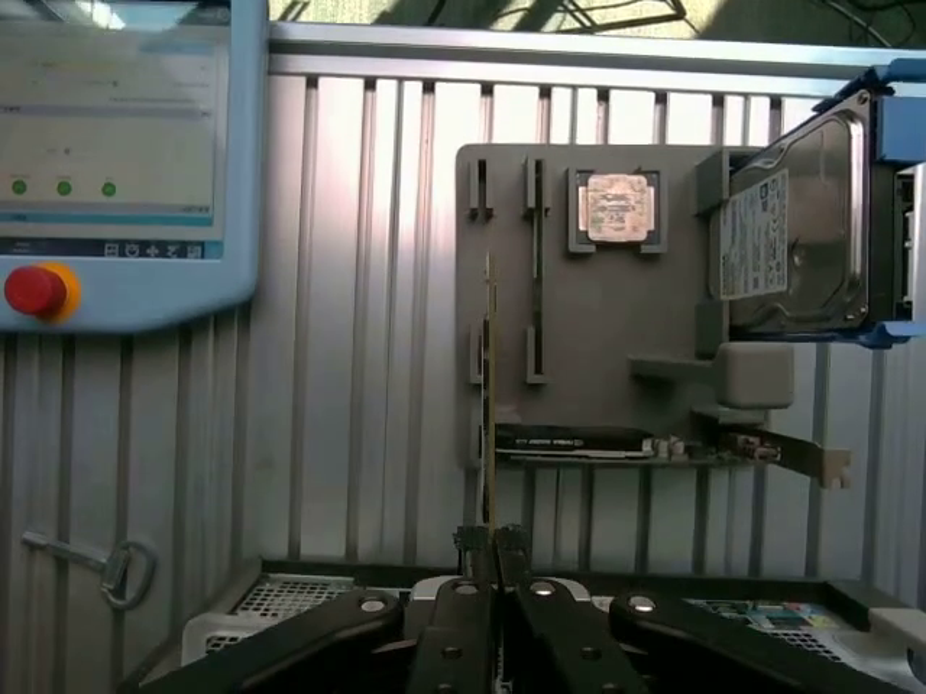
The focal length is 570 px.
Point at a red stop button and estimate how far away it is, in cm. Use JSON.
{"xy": [34, 289], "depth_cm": 32.6}
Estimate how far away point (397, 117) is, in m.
0.386
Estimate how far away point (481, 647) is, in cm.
8.4
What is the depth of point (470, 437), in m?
0.384
